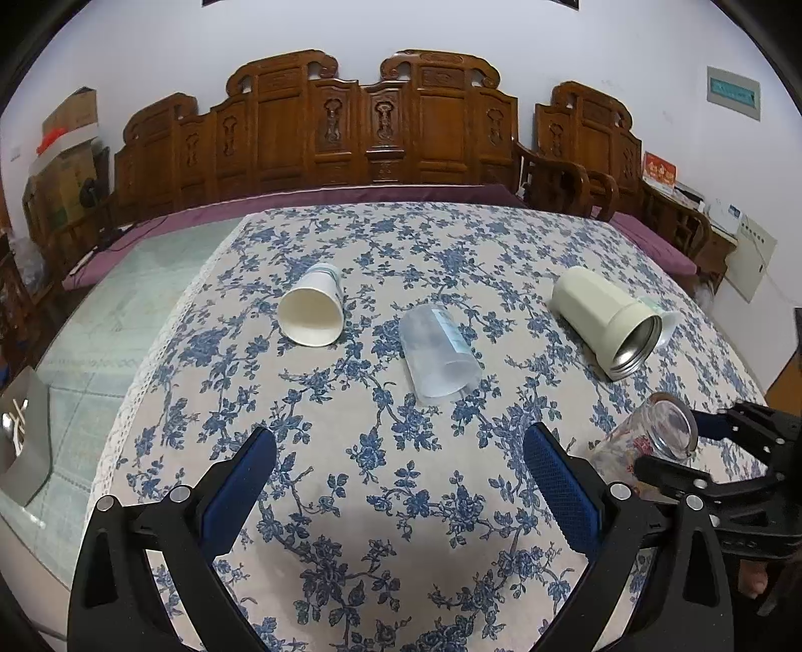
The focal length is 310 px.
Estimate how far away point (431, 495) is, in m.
0.210
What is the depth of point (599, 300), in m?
0.286
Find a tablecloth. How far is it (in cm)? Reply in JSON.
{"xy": [401, 241], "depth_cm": 50.9}
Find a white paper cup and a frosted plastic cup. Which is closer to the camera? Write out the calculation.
White paper cup: at (314, 314), depth ≈ 30.1 cm
Frosted plastic cup: at (436, 351), depth ≈ 24.8 cm
Comparison: 24.8 < 30.1
Closer: frosted plastic cup
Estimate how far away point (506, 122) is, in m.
1.062
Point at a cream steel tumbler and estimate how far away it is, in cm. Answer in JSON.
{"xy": [607, 321], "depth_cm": 26.8}
